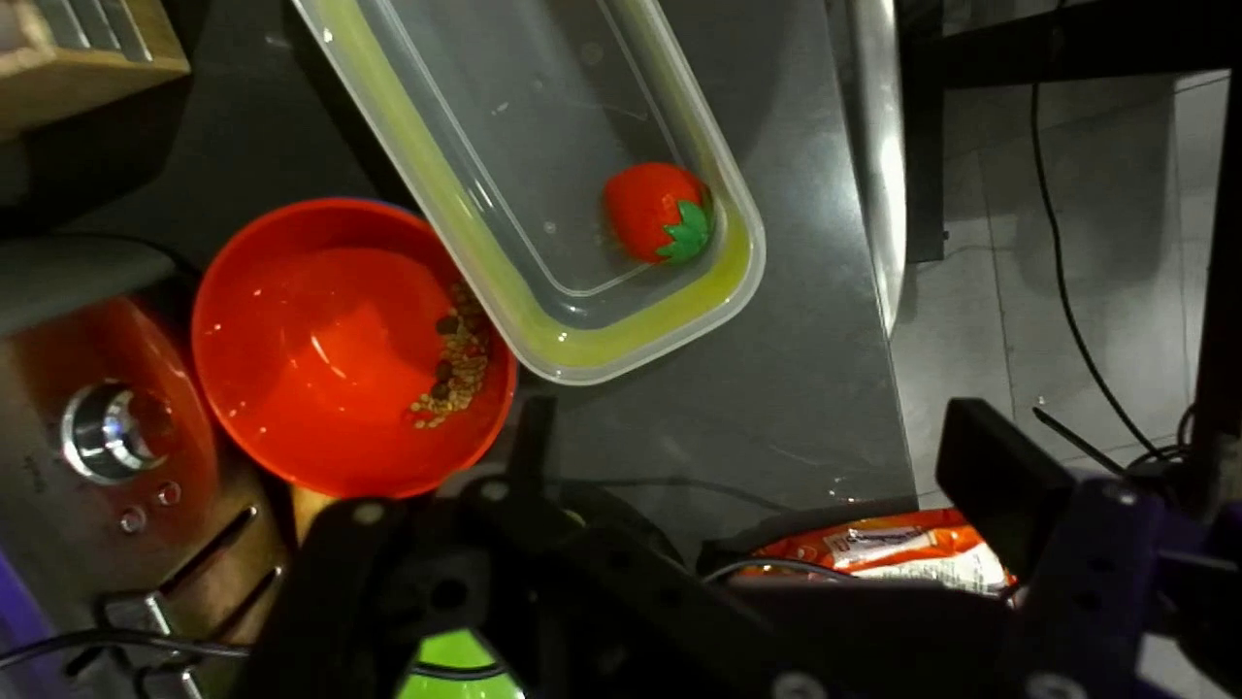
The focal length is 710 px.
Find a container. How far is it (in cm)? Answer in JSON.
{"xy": [524, 95], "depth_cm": 32.9}
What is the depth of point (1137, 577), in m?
0.089
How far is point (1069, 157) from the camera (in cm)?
116.3
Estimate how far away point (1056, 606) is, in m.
0.083
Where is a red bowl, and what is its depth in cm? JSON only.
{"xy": [321, 304], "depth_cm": 36.0}
